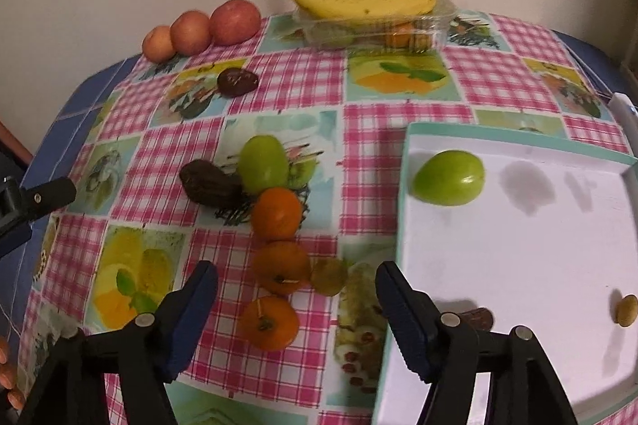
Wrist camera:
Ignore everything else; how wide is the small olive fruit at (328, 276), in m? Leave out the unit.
0.022

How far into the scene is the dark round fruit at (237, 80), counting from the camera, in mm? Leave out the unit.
263

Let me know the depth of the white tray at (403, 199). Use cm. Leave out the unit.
16.5

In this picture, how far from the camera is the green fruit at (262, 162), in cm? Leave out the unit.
19.7

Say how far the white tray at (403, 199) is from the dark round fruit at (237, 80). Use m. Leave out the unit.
0.201

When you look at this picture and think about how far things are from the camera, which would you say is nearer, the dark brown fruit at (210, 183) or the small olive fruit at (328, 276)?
small olive fruit

